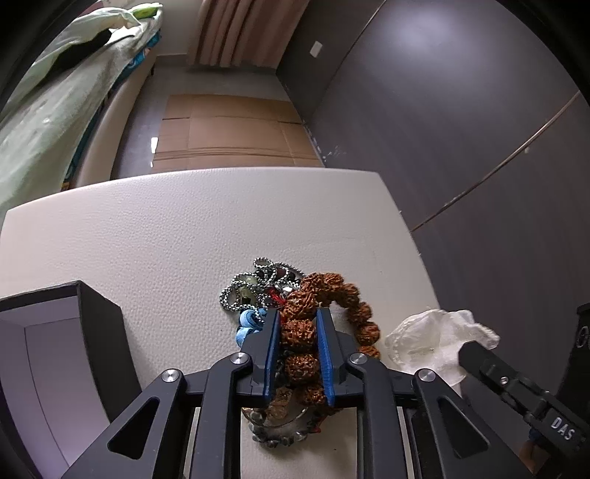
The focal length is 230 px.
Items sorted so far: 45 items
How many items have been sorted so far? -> So far, 45 items have been sorted.
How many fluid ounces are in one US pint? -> There are 16 US fluid ounces in one US pint.
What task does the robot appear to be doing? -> It seems to be picking up a string of brown beads from a pile of jewelry.
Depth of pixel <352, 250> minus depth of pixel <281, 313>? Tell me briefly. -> In this image, pixel <352, 250> is behind pixel <281, 313> by roughly 7 cm.
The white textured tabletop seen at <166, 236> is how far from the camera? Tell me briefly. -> The range from the camera to the white textured tabletop seen at <166, 236> is 14 cm.
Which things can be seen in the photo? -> Gripper, brown beads, silver chain, open box, crumpled white material, white surface, cardboard, bed, curtain
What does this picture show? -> A robot gripper with blue-lined fingers is positioned over a pile of beads and chains on a white textured surface, with an open box to the left and a bed and flattened cardboard in the background.
